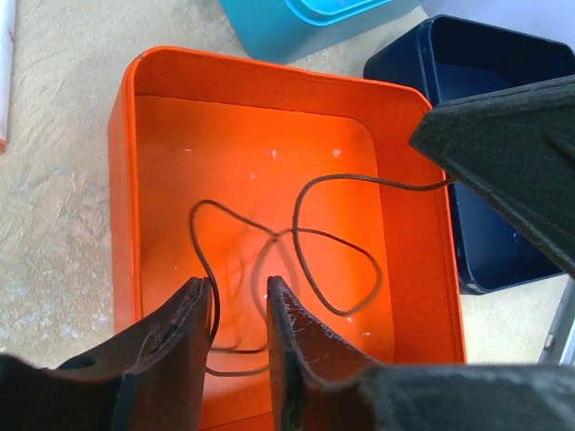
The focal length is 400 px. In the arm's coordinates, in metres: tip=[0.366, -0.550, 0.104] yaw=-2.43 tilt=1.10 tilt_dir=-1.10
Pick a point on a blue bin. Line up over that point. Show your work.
Blue bin: at (458, 58)
Spot straight below the gripper: (179, 291)
Gap right in the image ≈ 0.220 m
Gap up in the image ≈ 0.193 m
Image right, in the arm's axes = (cos(yaw), sin(yaw)) = (cos(-2.43), sin(-2.43)) = (-0.757, -0.653)
Image up, in the arm's axes = (-sin(yaw), cos(yaw)) = (0.653, -0.757)
Move = gap right × image right + gap up × image up = 0.220 × (-0.757, -0.653) + 0.193 × (0.653, -0.757) = (-0.041, -0.290) m
Goal = tip + move = (0.366, -0.550) + (-0.041, -0.290) = (0.325, -0.840) m
Distance to move = √((-0.041)² + (-0.290)²) = 0.293 m
Lined up before moving (within 0.02 m)? 0.293 ≥ 0.02, so no
